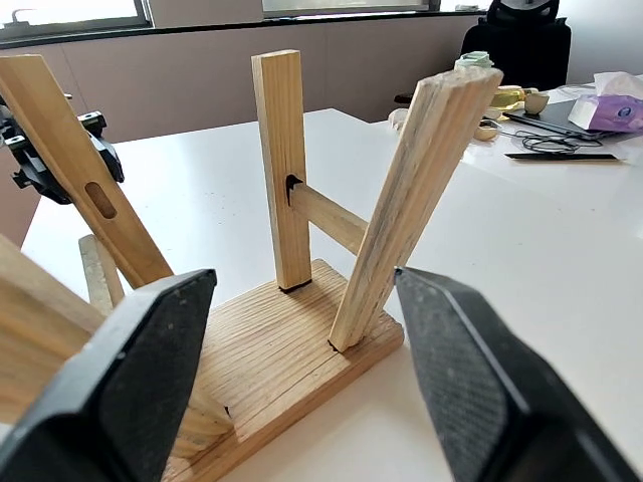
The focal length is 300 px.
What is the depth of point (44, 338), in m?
0.09
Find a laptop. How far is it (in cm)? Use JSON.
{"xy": [553, 119], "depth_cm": 75.2}
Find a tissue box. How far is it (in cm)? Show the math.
Position in the image: (595, 112)
Endpoints: (605, 130), (606, 96)
Span in the image = sqrt((606 - 605)**2 + (130 - 96)**2) = 34 px
Physical span ~ 7.2 cm
Depth = focal length * physical span / span in the image = 300 * 7.2 / 34 = 63.5 cm
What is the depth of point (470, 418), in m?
0.06
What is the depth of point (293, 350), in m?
0.26
